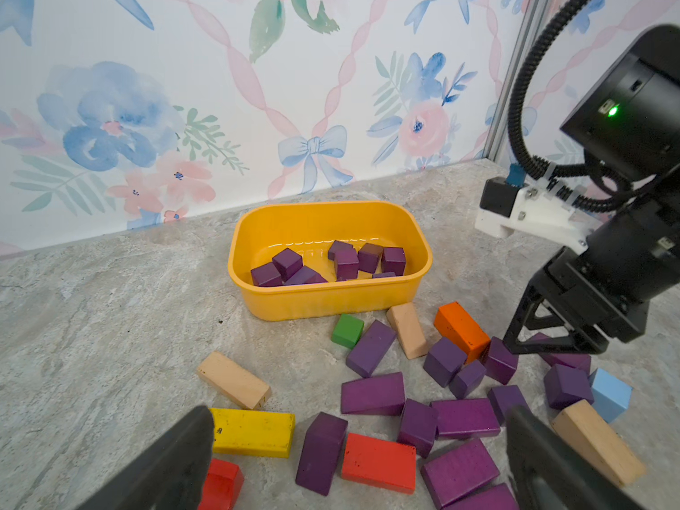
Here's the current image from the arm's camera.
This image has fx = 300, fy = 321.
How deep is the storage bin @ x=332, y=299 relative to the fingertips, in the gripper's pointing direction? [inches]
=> 8.6 inches
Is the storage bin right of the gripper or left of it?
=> left
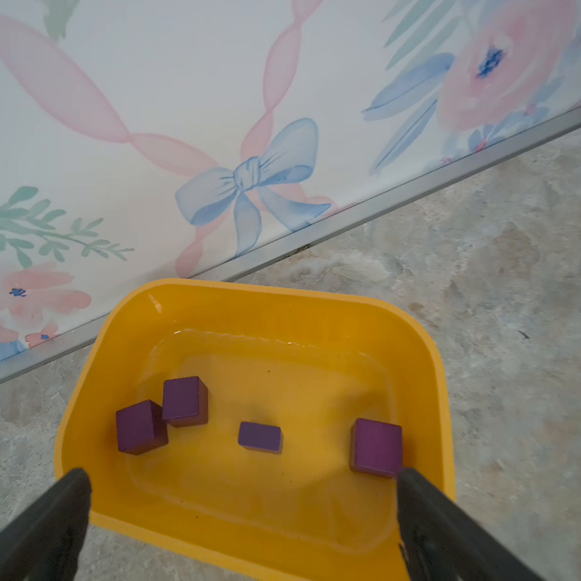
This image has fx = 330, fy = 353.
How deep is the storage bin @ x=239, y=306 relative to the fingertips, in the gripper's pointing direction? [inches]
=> 6.7 inches
